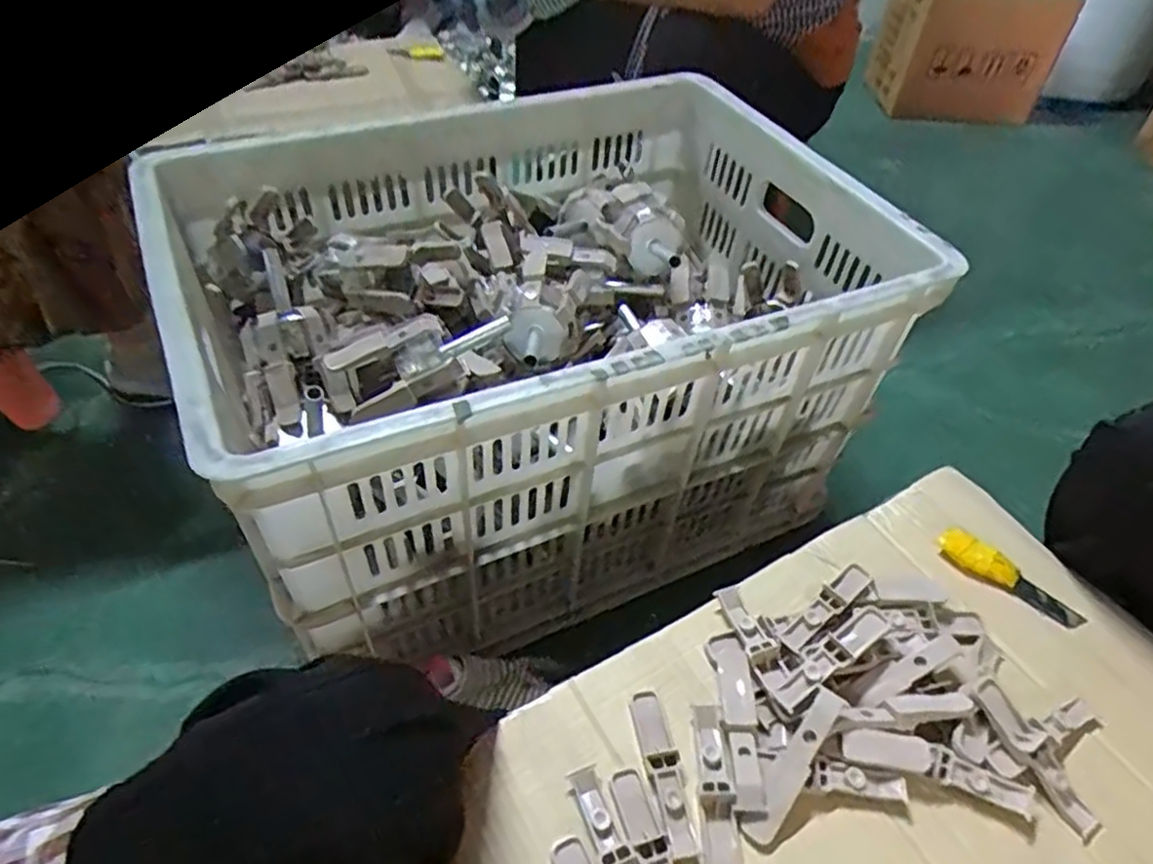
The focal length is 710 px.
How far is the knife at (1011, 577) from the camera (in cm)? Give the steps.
Edge pixels: (938, 536), (1085, 622)
Physical span across the line of sight ≈ 13.2 cm
Span in the image = √((1085 − 938)² + (622 − 536)²) = 170 px
Depth = focal length × physical span ÷ span in the image = 710 × 13.2 ÷ 170 = 55.1 cm
